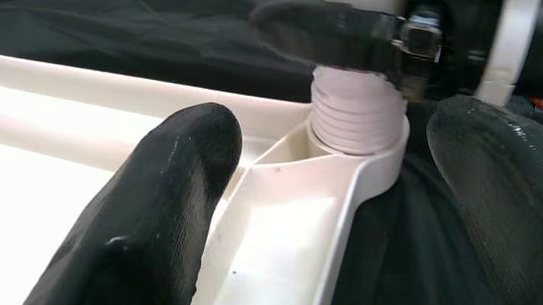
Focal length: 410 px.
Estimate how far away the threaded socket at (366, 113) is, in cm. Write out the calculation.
Actual size ≈ 5.0 cm
Edges: (311, 107), (406, 119)
Apparent size = √((406 − 311)² + (119 − 107)²) = 96 px
Depth = focal length × actual size ÷ apparent size = 410 × 5.0 ÷ 96 = 21.4 cm
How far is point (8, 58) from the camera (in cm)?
28.1
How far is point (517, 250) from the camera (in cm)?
6.5
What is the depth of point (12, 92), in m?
0.291
